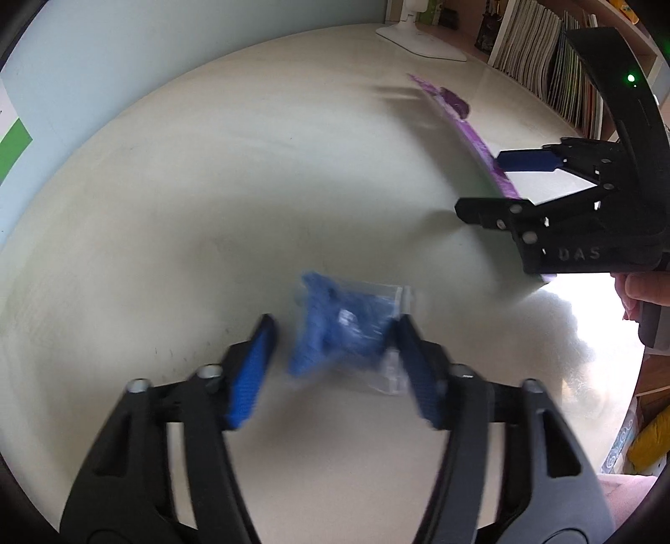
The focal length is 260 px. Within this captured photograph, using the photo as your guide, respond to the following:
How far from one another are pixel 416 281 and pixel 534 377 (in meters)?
0.100

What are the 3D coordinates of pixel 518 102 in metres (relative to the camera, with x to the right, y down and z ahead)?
(0.265, -0.233, 0.249)

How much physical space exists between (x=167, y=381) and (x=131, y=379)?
0.095ft

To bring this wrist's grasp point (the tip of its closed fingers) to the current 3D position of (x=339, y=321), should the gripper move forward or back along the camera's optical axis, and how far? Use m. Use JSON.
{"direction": "back", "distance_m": 0.026}

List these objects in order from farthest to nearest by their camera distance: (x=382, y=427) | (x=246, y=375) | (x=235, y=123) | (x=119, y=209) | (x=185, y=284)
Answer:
(x=235, y=123), (x=119, y=209), (x=185, y=284), (x=382, y=427), (x=246, y=375)

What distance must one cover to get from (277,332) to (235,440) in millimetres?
62

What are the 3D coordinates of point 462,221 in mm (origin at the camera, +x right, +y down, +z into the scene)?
(82, -27, 152)

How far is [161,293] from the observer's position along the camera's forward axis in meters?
0.125

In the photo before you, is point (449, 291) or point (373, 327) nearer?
point (373, 327)

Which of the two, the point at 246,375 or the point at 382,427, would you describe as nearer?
the point at 246,375

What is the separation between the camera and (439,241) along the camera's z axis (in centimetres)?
14.5

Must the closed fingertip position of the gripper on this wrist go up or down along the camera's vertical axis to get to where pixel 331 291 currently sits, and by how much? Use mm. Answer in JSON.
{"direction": "up", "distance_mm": 22}

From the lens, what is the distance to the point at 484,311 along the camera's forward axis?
12.8cm

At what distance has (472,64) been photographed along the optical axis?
29.3cm

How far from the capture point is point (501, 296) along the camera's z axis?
132 mm

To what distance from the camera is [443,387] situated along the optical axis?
69mm

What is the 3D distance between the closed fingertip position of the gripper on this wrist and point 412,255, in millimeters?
59

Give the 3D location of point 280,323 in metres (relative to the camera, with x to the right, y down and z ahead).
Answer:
(-0.027, 0.030, 0.123)

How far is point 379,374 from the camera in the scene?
0.374 ft

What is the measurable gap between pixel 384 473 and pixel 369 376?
53 mm

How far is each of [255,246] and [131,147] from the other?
201 millimetres

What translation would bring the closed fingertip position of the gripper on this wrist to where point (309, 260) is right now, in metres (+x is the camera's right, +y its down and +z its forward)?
(-0.014, -0.036, 0.006)

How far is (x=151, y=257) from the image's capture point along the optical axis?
0.440 ft

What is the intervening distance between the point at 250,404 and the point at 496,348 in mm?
127

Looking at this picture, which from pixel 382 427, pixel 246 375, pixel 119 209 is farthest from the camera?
pixel 119 209

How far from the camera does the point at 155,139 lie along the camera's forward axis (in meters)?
0.184

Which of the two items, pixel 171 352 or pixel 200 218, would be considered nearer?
pixel 171 352
